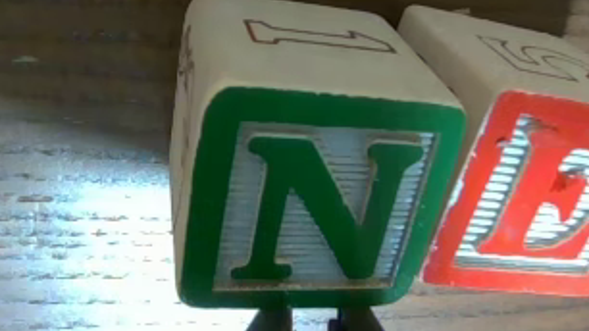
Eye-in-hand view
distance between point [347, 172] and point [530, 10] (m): 0.050
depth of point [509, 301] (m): 0.133
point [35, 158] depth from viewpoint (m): 0.094
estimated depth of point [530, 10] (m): 0.097
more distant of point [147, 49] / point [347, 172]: point [147, 49]
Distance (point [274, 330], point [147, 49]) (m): 0.042
